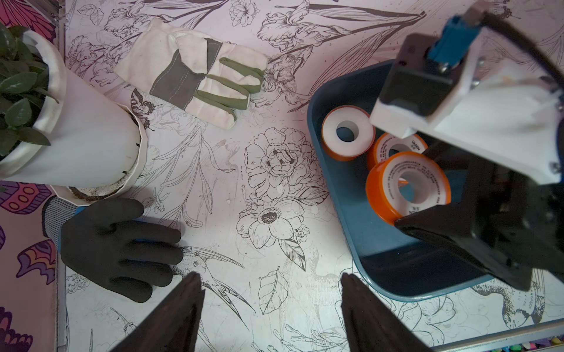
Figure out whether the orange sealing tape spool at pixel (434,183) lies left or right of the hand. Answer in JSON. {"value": "right"}
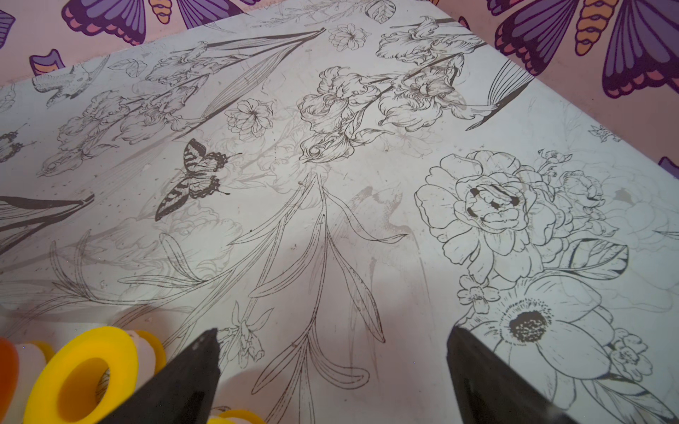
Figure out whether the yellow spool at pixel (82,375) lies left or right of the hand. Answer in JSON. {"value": "left"}
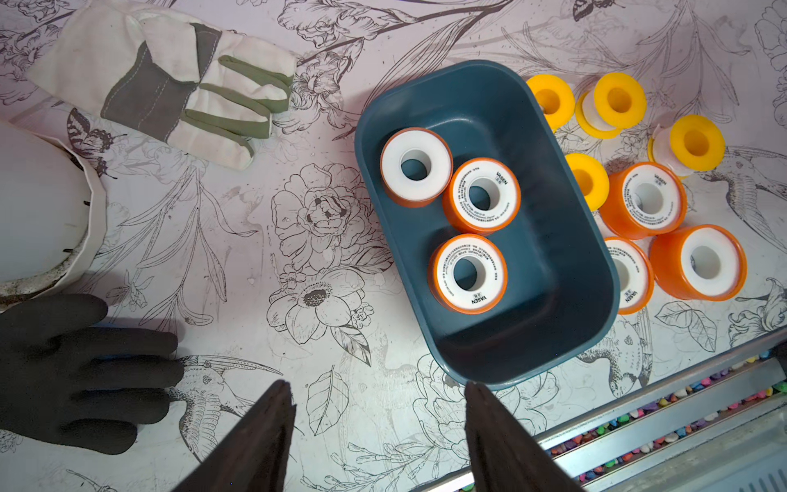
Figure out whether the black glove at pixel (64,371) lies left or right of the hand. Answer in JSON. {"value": "left"}
